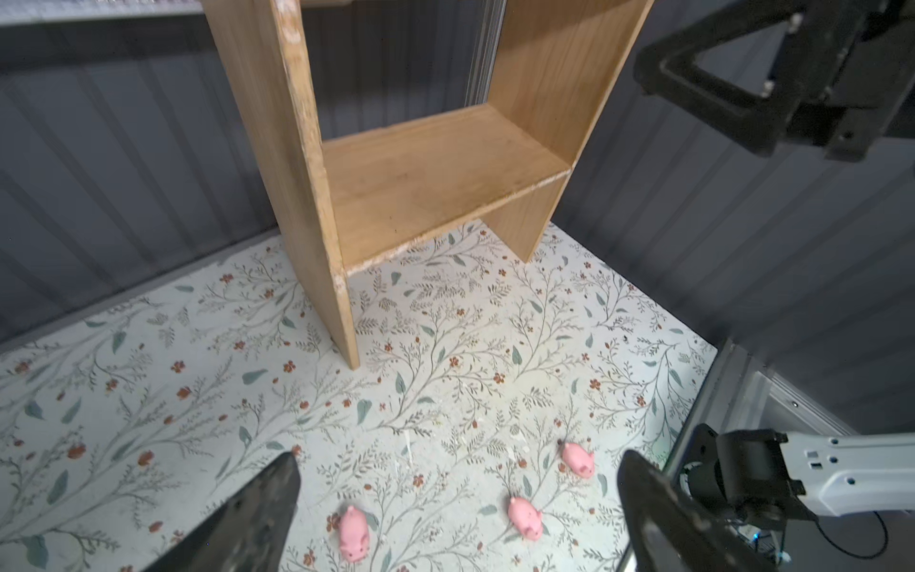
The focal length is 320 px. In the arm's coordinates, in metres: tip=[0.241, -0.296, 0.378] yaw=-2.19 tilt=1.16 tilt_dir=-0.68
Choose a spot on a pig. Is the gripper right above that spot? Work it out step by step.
Pig: at (525, 517)
Going straight down, the gripper lands at: (409, 546)
Gap right in the image ≈ 0.136 m
Gap up in the image ≈ 0.025 m
Image right, in the arm's axes = (cos(yaw), sin(yaw)) = (cos(-2.19), sin(-2.19)) = (-0.580, -0.814)
Image up, in the arm's axes = (-sin(yaw), cos(yaw)) = (0.814, -0.580)
Move = gap right × image right + gap up × image up = 0.136 × (-0.580, -0.814) + 0.025 × (0.814, -0.580) = (-0.059, -0.125) m
Goal = tip + move = (0.241, -0.296) + (-0.059, -0.125) = (0.182, -0.421) m
Distance to move = √((-0.059)² + (-0.125)²) = 0.138 m
Lined up (within 0.02 m)? 0.138 ≥ 0.02, so no
